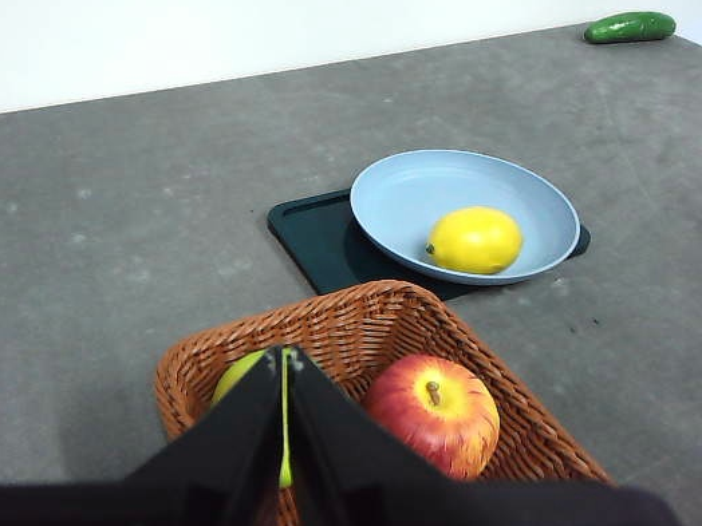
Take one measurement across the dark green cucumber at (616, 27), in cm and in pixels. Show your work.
True size ≈ 15.3 cm
Endpoints: (584, 30), (675, 24)
Size in the image = sqrt((675 - 584)^2 + (30 - 24)^2) = 91 px
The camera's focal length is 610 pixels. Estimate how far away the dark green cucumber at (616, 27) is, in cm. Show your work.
Depth = focal length * true size / size in the image = 610 * 15.3 / 91 = 102.6 cm
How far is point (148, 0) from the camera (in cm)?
71.8
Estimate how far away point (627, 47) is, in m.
0.955
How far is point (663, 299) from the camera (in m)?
0.512
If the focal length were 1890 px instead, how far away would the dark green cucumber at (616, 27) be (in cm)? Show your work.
Depth = focal length * true size / size in the image = 1890 * 15.3 / 91 = 317.8 cm
